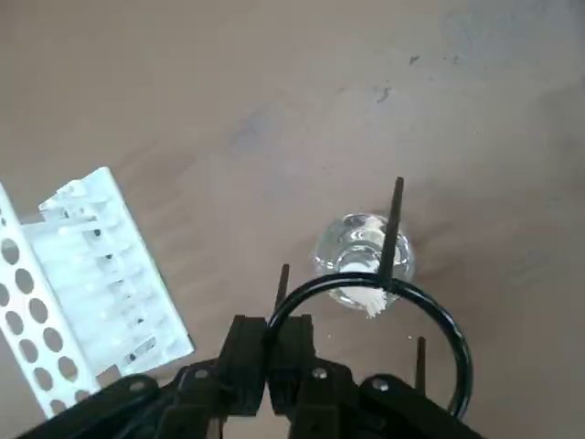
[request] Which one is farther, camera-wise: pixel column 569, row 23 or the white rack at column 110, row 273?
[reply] the white rack at column 110, row 273
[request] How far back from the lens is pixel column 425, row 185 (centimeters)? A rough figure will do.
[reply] ~30cm
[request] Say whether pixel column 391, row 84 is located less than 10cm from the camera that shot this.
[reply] no
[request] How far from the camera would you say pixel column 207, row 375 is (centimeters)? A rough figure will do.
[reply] ~10cm
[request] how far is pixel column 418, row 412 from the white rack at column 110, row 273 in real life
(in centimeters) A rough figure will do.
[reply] ~38cm
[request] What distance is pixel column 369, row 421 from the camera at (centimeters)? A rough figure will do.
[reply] ~9cm
